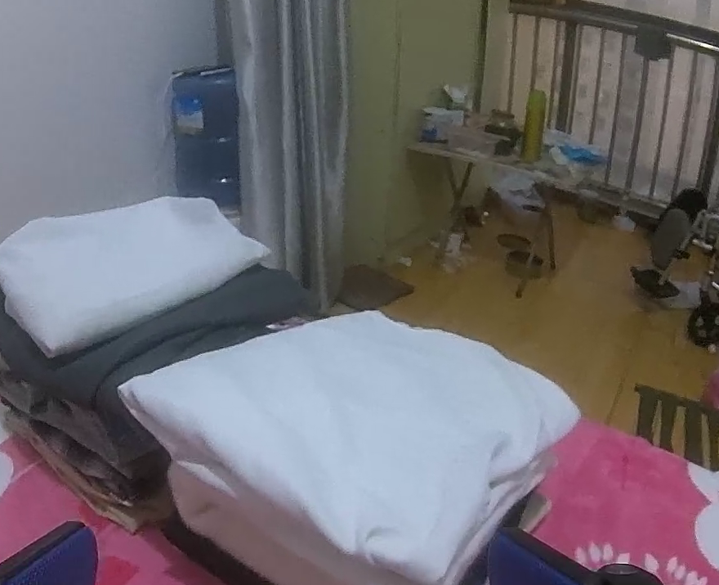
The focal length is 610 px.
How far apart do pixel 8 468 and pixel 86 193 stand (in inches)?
41.98

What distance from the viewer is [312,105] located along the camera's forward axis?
5.056 ft

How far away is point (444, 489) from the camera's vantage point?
324 mm

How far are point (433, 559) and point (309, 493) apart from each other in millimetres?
77

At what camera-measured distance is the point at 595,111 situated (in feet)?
9.242

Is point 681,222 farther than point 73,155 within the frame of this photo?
Yes

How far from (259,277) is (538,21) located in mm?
2820

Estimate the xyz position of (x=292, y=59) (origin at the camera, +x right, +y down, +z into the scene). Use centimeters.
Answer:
(-15.8, -60.0, 147.1)

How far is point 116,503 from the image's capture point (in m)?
0.453

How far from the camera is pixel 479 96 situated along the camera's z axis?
236.7 centimetres

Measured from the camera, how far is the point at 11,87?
1.159 meters

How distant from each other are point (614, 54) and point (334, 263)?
1.904 m

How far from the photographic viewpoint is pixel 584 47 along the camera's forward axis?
2.724 metres

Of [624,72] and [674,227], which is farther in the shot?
[624,72]

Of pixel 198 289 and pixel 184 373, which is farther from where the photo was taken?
pixel 198 289

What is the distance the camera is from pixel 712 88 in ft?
7.991

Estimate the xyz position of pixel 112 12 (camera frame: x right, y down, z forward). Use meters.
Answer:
(-0.580, -0.714, 1.305)

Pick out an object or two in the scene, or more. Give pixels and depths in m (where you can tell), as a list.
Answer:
- cluttered folding table (495, 144): 1.876 m
- blue water bottle (205, 128)
- grey curtain (283, 54): 1.452 m
